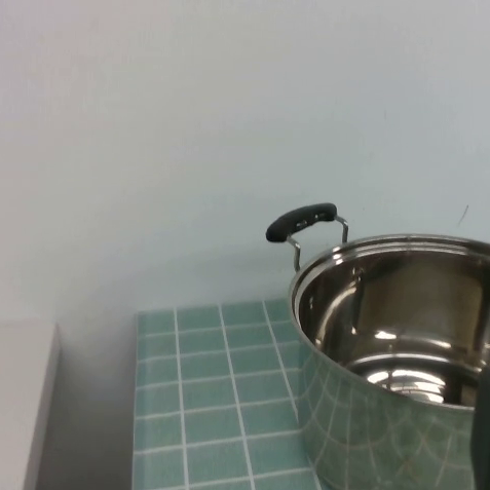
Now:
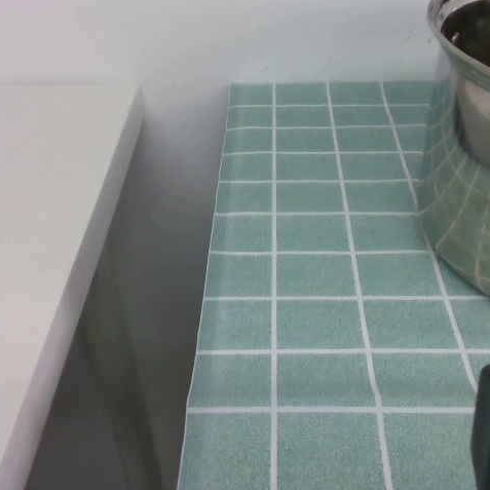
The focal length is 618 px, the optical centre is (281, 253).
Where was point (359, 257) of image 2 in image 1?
[256, 481]
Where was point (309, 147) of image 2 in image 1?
[209, 372]
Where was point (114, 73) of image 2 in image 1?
[33, 314]
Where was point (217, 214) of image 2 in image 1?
[136, 452]
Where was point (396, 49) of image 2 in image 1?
[272, 276]
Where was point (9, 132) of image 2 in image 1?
out of view
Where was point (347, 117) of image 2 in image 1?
[238, 339]
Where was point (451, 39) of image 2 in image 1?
[308, 303]
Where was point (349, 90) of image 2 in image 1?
[238, 311]
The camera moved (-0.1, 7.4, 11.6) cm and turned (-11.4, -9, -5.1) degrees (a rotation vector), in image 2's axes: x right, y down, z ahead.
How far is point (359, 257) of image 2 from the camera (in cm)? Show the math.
Match in image 1: (256, 481)
Lens distortion: small
Without the rotation = (256, 481) rotated by (11.4, 9, 5.1) degrees = (338, 351)
Disparity in y = 351 - 257 = 94 px
Pixels from centre = 351 - 253 = 98 px
Depth = (focal length × move down - pixels from centre × move ahead) / disparity = (618 × 7.4 - 98 × 11.6) / 94 = (4573.2 - 1136.8) / 94 = 3436.4 / 94 = 36.6 cm
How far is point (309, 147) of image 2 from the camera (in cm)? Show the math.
Match in image 1: (209, 372)
Lens distortion: small
Without the rotation = (209, 372) rotated by (11.4, 9, 5.1) degrees = (302, 245)
Disparity in y = 245 - 147 = 98 px
Pixels from centre = 245 - 253 = -8 px
Depth = (focal length × move down - pixels from centre × move ahead) / disparity = (618 × 7.4 - (-8) × 11.6) / 98 = (4573.2 - (-92.8)) / 98 = 4666 / 98 = 47.6 cm
